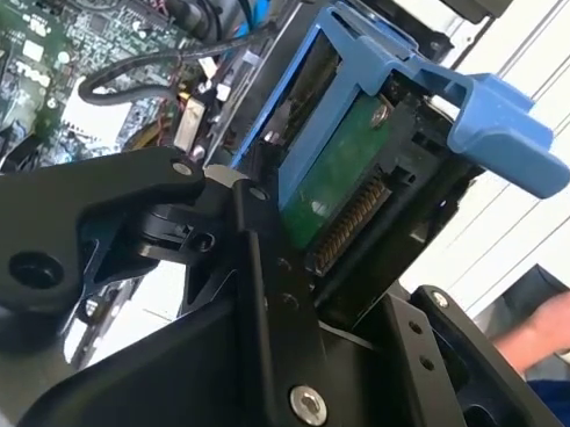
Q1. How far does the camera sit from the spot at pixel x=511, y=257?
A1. Relative to the camera, the spot at pixel x=511, y=257 sits at a depth of 18.4 inches.

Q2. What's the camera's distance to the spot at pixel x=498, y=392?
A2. The spot at pixel x=498, y=392 lies at roughly 3.9 inches from the camera.

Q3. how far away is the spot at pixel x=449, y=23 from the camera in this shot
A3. The spot at pixel x=449, y=23 is at a depth of 7.8 inches.

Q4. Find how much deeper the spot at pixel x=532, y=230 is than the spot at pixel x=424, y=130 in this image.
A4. The spot at pixel x=532, y=230 is farther from the camera than the spot at pixel x=424, y=130 by 14.1 inches.

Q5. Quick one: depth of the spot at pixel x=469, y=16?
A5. The camera is separated from the spot at pixel x=469, y=16 by 7.7 inches.

